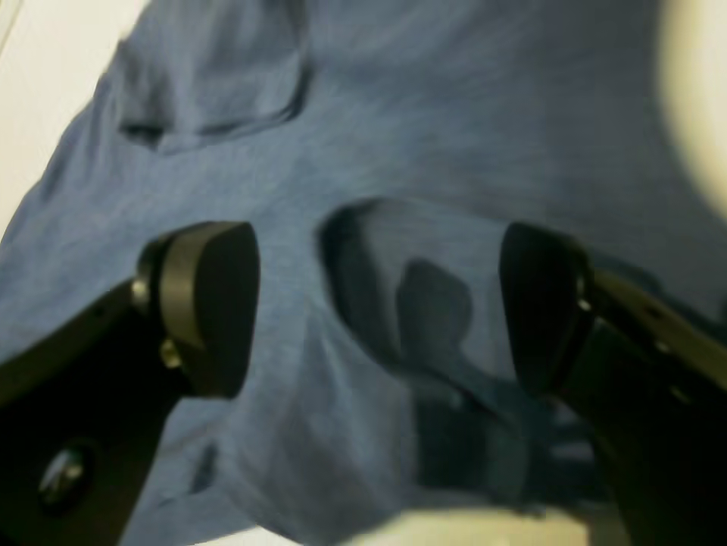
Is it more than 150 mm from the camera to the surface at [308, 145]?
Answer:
yes
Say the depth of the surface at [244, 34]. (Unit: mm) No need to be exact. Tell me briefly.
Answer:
253 mm, roughly.
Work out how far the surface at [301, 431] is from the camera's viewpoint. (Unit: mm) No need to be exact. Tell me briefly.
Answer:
Approximately 229 mm.
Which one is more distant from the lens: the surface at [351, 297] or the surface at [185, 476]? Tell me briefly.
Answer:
I'd go with the surface at [185, 476].
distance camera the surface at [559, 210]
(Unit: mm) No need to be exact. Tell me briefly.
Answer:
Depth: 154 mm.
